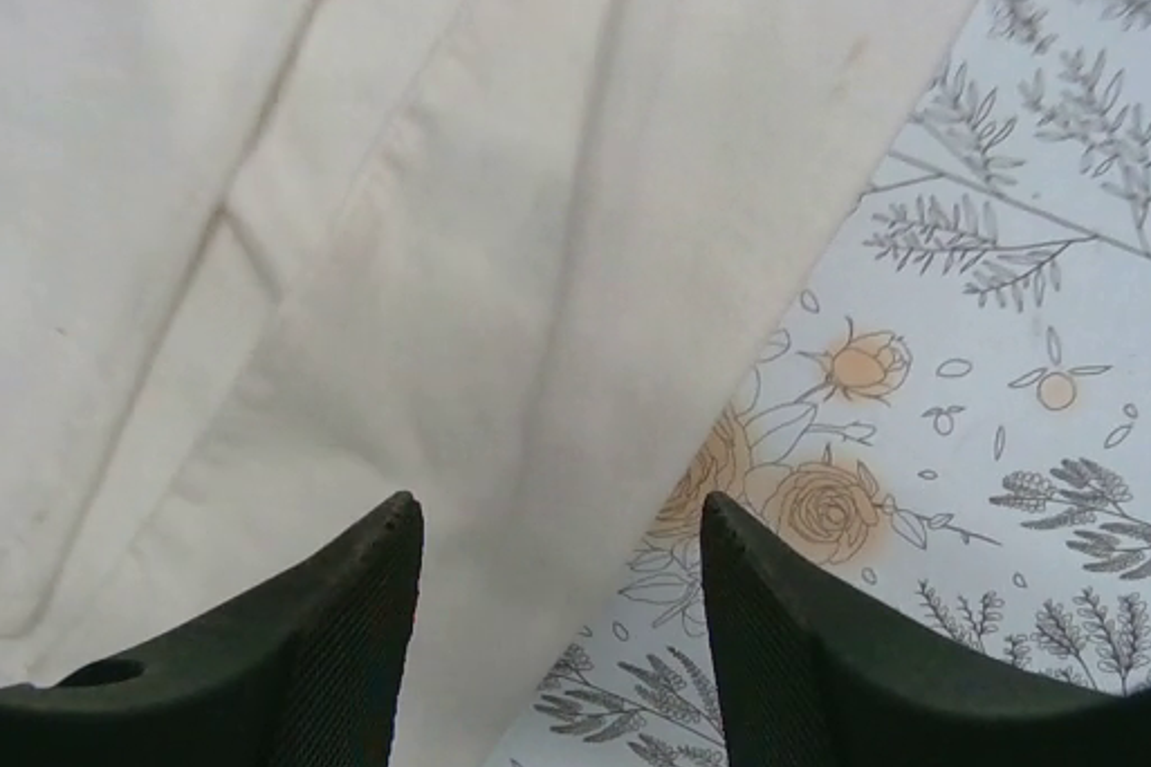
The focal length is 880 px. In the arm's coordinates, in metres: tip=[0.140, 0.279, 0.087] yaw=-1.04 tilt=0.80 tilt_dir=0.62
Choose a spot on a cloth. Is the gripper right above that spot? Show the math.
Cloth: pixel (378, 245)
Spot straight below the gripper: (590, 449)
Offset right in the image ≈ -0.055 m
Offset up in the image ≈ 0.052 m
Image right, in the arm's axes = (cos(yaw), sin(yaw)) = (cos(-1.04), sin(-1.04)) = (0.506, -0.862)
Image up, in the arm's axes = (-sin(yaw), cos(yaw)) = (0.862, 0.506)
Move = offset right · image right + offset up · image up = -0.055 · (0.506, -0.862) + 0.052 · (0.862, 0.506) = (0.017, 0.074) m
Goal = tip + move = (0.140, 0.279) + (0.017, 0.074) = (0.157, 0.353) m
Length of the move = √(0.017² + 0.074²) = 0.076 m
Lined up (within 0.02 m)? 0.076 ≥ 0.02, so no
